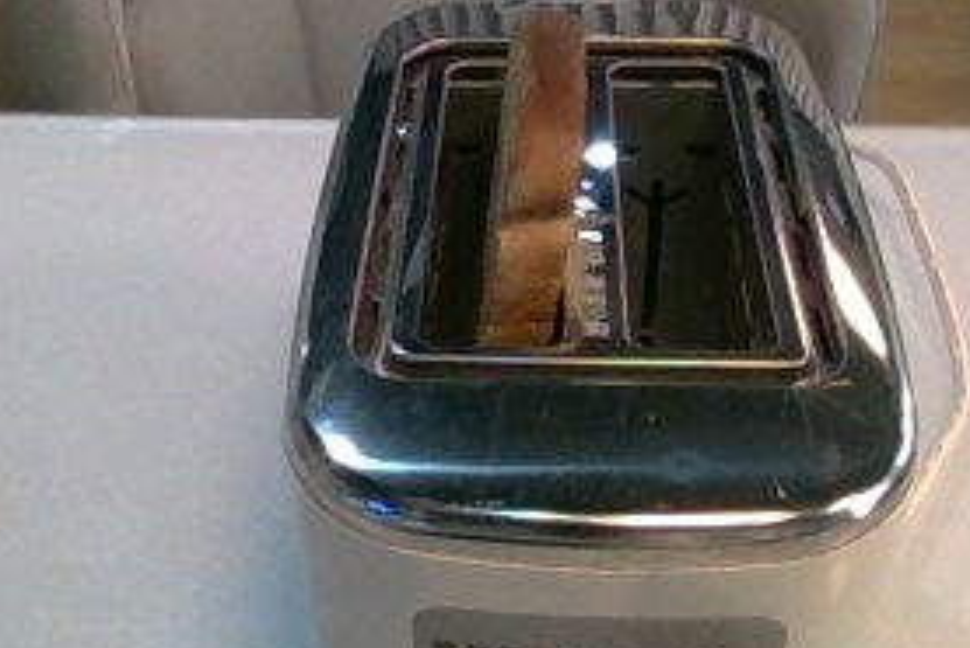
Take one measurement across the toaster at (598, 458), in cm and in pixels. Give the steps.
Physical size ≈ 14.2 cm
Opposite edges: (292, 458), (915, 458)
Size in pixels = 915 − 292 = 623 px
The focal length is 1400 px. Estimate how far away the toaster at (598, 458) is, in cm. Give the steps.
Distance from the camera = focal length × physical size / size in pixels = 1400 × 14.2 / 623 = 31.9 cm
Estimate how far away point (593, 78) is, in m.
0.457
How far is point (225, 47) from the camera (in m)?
0.881
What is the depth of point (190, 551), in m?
0.534
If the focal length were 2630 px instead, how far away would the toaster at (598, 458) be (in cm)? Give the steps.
Distance from the camera = focal length × physical size / size in pixels = 2630 × 14.2 / 623 = 59.9 cm
